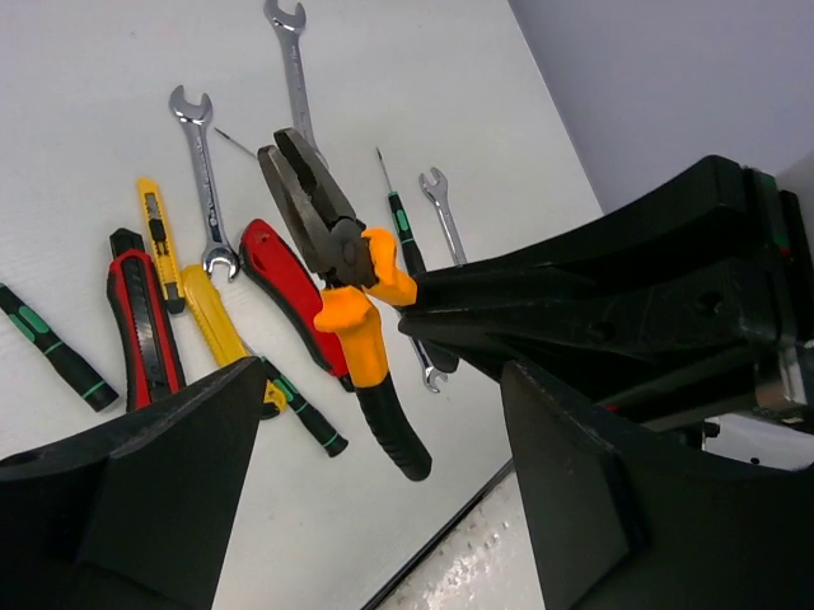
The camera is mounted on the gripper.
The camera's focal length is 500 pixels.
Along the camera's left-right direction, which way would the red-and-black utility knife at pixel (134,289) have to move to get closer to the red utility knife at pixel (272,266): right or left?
right
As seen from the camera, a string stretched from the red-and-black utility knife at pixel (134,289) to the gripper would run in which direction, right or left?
right
